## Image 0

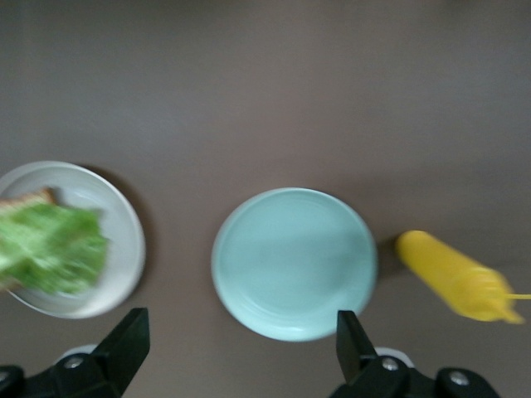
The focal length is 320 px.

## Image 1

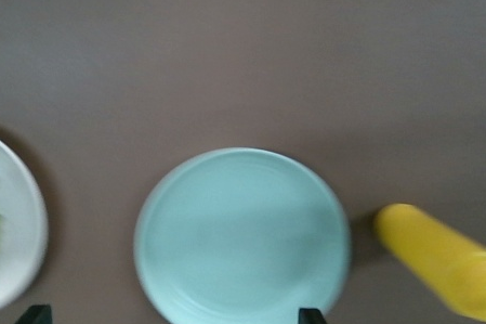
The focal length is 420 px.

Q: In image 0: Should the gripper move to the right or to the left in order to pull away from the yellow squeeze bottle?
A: Left.
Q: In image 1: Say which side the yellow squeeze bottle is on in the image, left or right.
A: Right.
